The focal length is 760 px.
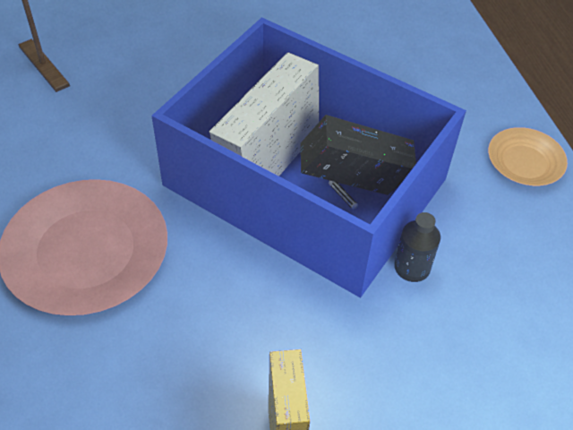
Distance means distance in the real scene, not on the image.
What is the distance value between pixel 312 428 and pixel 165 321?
277 millimetres

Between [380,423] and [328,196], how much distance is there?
1.350ft

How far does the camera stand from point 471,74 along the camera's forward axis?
1.526 metres

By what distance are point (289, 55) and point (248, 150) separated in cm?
20.5

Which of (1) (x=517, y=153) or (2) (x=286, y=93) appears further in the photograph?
(1) (x=517, y=153)

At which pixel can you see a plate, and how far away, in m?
(82, 247), 1.238 m

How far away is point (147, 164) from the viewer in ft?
4.451

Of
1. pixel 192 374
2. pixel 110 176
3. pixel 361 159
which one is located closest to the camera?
pixel 192 374

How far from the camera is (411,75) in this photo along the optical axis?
4.984 ft

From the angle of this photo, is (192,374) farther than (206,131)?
No

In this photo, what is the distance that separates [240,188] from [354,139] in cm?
20.1

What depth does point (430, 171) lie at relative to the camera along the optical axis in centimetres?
120.1

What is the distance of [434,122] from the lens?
1261 mm

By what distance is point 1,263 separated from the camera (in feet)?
3.931

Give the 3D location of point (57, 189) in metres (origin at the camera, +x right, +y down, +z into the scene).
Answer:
(-0.387, -0.043, 1.293)

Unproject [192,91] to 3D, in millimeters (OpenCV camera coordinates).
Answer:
(-152, -200, 1243)

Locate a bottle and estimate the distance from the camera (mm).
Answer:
(417,248), 1151 mm

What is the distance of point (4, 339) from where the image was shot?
1138mm

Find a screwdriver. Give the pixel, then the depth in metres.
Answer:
(343, 194), 1.307 metres

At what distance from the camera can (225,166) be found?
1168 mm
